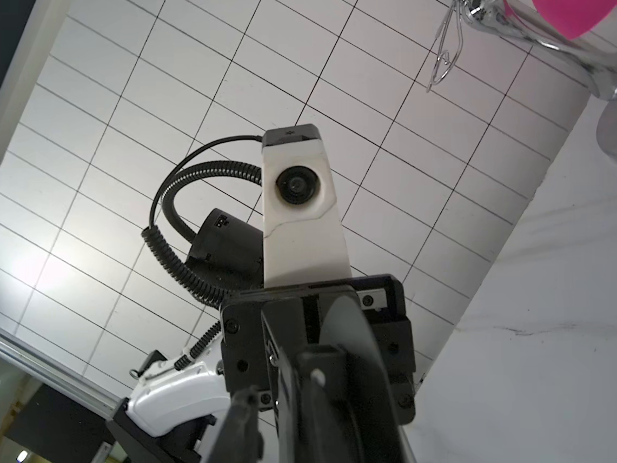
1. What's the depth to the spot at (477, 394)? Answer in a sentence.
The spot at (477, 394) lies at roughly 0.594 metres from the camera.
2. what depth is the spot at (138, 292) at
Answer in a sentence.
The range from the camera to the spot at (138, 292) is 0.730 metres.
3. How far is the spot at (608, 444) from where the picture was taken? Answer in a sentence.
The photo places the spot at (608, 444) at a depth of 0.401 metres.
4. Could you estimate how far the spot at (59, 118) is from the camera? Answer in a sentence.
The estimated depth of the spot at (59, 118) from the camera is 0.673 metres.
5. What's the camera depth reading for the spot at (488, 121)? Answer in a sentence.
The spot at (488, 121) sits 0.722 metres from the camera.
